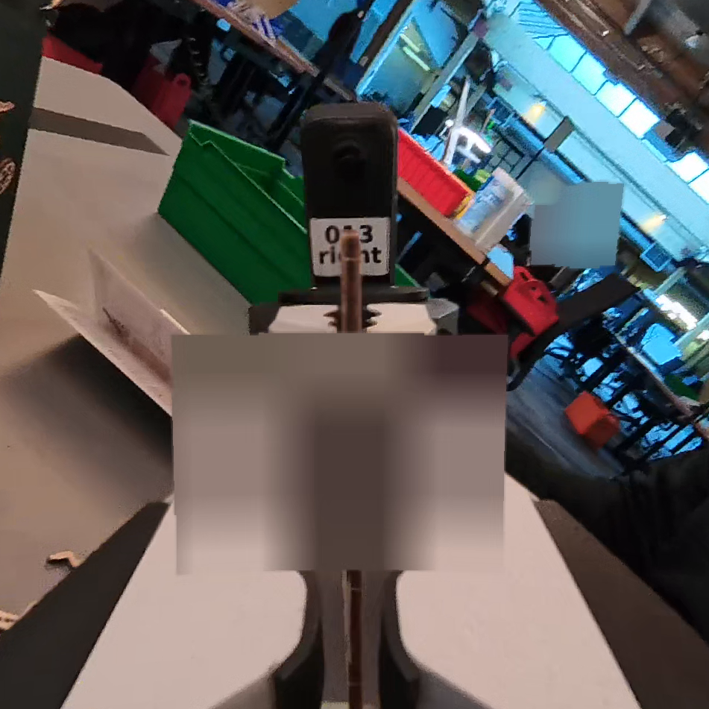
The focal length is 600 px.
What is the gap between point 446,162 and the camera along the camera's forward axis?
12.007ft

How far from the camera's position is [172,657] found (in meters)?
0.07

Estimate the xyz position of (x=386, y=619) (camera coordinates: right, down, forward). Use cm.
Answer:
(0.4, 3.4, 7.2)

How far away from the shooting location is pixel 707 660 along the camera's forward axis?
0.213 feet

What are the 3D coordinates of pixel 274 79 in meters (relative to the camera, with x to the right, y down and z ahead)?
(-0.568, -1.846, 4.625)

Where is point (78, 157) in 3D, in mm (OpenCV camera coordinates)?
(-295, -197, 685)

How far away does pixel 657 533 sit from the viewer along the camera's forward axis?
40.4 cm

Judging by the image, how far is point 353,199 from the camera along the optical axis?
12.09 inches

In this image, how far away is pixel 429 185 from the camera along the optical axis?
6.768ft

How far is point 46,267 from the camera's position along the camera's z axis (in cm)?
47.2

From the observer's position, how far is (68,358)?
0.40m

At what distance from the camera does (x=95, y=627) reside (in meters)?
0.07
